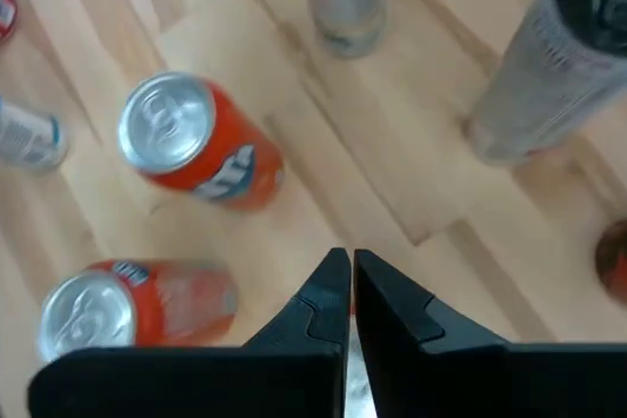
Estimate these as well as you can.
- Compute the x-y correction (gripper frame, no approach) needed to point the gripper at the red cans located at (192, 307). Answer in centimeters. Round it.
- left 9 centimetres and down 8 centimetres
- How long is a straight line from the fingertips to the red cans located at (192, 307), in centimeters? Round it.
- 15 centimetres
